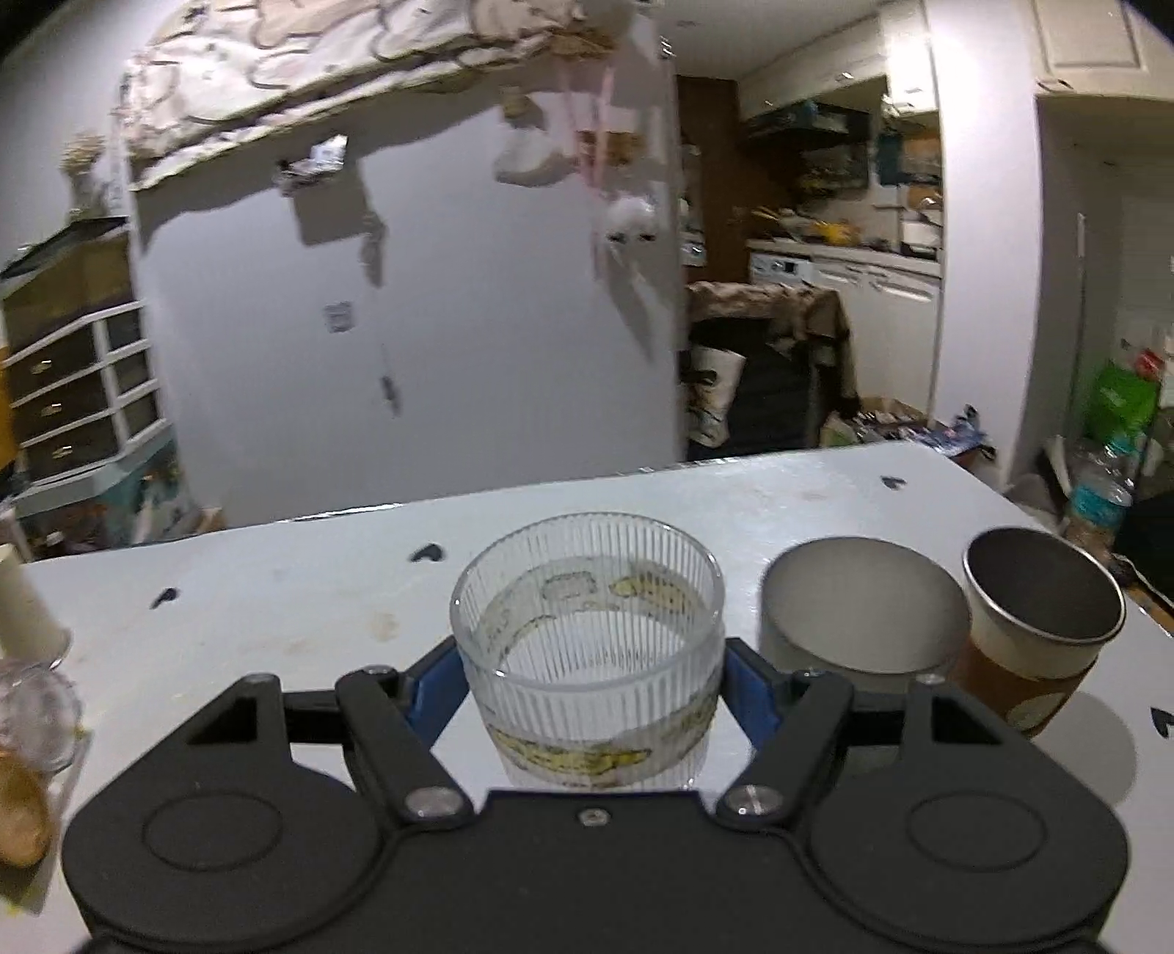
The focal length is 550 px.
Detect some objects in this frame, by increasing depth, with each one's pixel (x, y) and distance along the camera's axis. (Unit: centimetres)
- brown metal cup: [1044, 610]; 17.9 cm
- white kitchen cabinet: [892, 315]; 173.9 cm

